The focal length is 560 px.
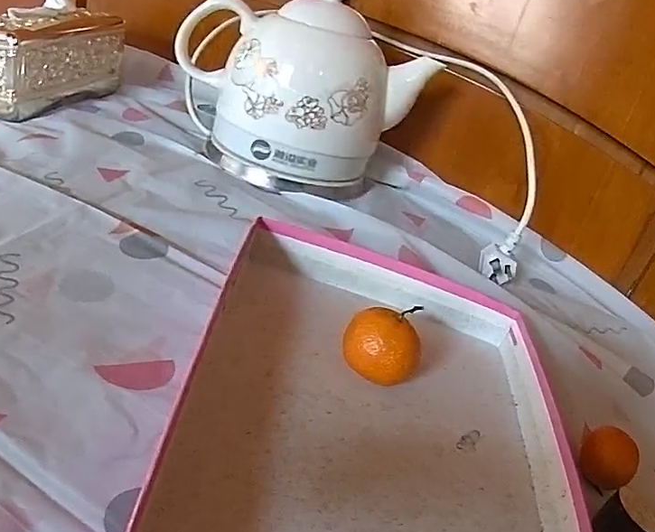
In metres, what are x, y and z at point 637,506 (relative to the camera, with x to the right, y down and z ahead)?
(0.178, 0.114, 0.252)

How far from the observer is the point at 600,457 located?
28.2 cm

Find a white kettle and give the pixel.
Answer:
[301,88]

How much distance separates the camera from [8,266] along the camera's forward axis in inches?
10.80

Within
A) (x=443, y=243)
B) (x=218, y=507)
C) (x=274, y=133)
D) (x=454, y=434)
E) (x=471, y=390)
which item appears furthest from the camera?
(x=443, y=243)

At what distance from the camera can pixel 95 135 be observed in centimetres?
46.5

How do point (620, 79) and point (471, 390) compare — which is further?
point (620, 79)

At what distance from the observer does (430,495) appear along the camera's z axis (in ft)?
0.752

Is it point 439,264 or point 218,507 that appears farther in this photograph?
point 439,264

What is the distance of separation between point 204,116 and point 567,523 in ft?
1.581

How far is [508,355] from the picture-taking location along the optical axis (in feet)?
1.140

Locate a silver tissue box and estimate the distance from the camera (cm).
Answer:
(37, 60), 46.7 cm

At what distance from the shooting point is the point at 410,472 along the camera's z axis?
0.777 feet

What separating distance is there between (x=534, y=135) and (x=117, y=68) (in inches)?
17.70

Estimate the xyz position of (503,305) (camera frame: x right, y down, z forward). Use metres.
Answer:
(0.118, 0.021, 0.360)

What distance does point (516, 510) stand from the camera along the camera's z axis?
242 mm

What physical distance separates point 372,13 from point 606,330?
1.259 feet

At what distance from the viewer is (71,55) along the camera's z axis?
505mm

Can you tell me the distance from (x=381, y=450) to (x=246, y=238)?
139 mm

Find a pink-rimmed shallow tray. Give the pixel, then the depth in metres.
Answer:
(563, 471), 0.244 metres
